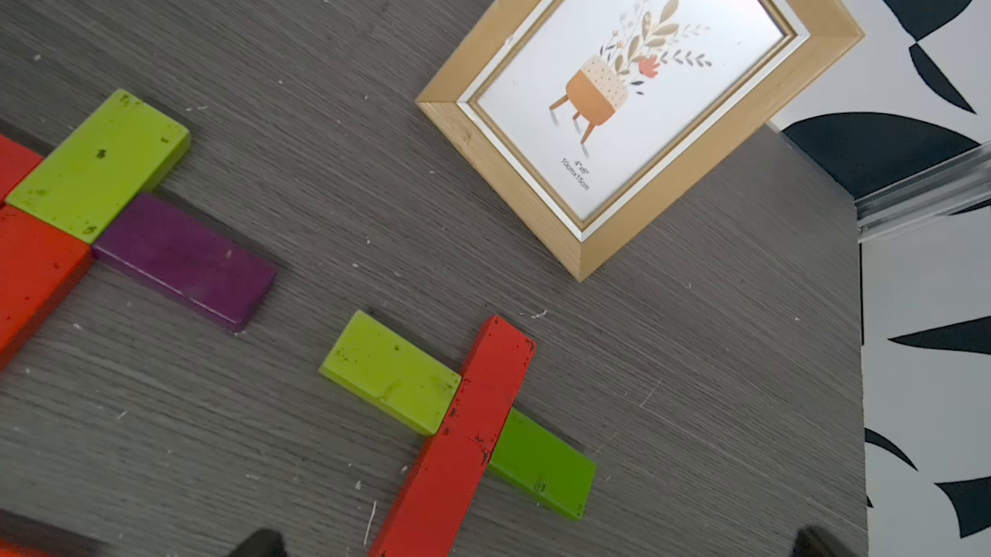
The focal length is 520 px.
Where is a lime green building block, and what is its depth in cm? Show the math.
Position in the image: (372, 363)
Endpoints: (338, 340), (447, 407)
Span in pixels = √((447 − 338)² + (407 − 340)²) = 128 px
Physical span ≈ 5.8 cm
Distance from the camera = focal length × physical span / span in pixels = 520 × 5.8 / 128 = 23.6 cm
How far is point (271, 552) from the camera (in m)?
0.09
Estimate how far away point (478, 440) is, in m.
0.25
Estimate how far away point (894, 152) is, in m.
0.55
